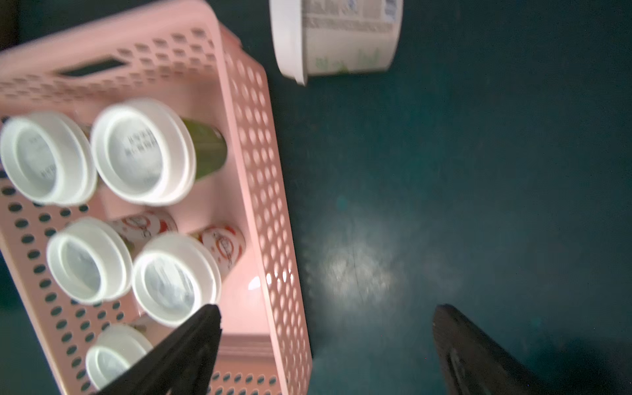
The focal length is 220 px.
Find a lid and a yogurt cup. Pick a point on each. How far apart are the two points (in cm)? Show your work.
Lid: at (89, 258), depth ≈ 19.4 cm
Yogurt cup: at (330, 36), depth ≈ 14.7 cm
Offset across the image ≈ 25.9 cm
Depth offset = 19.4 - 14.7 = 4.7 cm
Straight-line distance = √(offset across the image² + depth offset²) = √(25.9² + 4.7²) = 26.3 cm
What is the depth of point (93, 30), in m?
0.140
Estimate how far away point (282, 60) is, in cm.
15.7
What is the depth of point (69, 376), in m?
0.232
